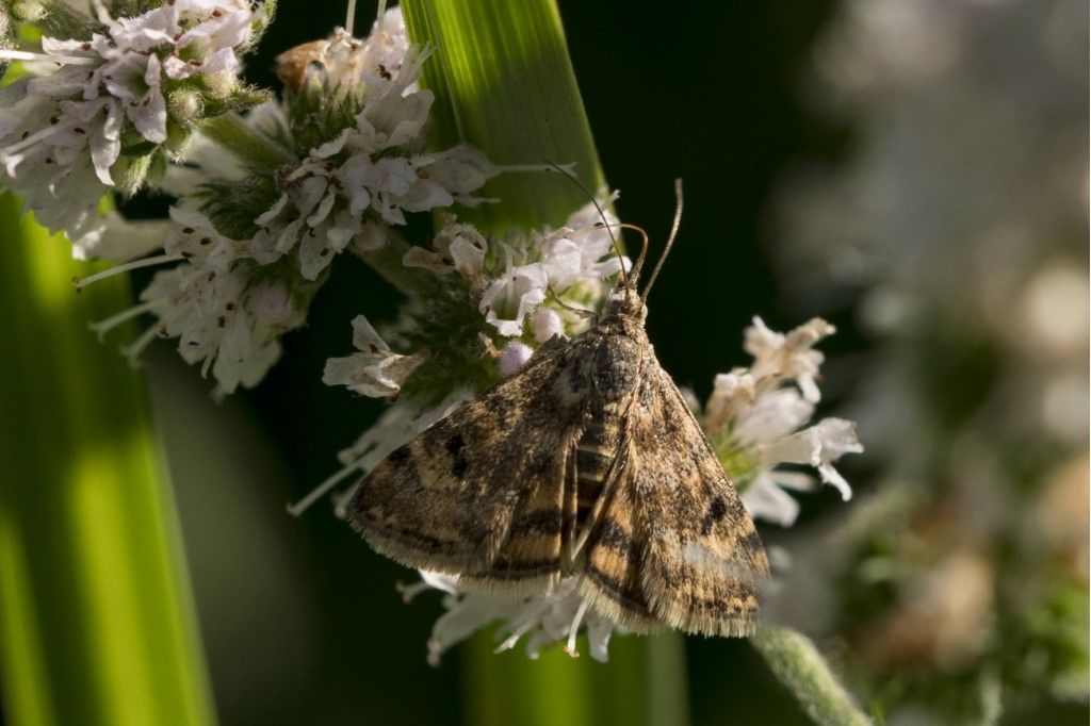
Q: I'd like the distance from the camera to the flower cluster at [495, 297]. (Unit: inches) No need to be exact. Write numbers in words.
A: three inches
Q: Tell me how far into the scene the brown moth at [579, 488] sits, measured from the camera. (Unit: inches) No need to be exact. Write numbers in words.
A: three inches
